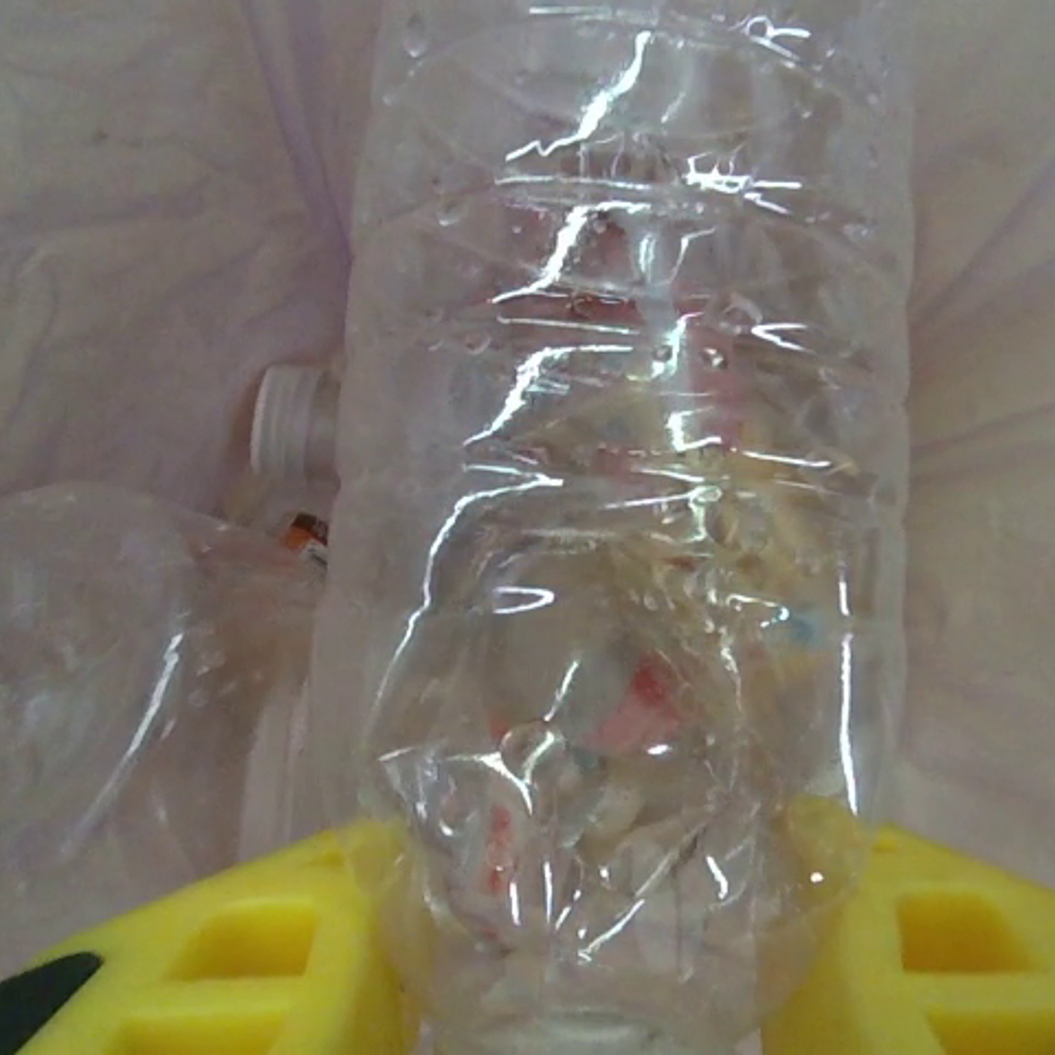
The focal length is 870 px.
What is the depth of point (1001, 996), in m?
0.056
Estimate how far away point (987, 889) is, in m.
0.069
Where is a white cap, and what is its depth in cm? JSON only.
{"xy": [297, 401], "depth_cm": 28.5}
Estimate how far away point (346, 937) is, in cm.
6.5
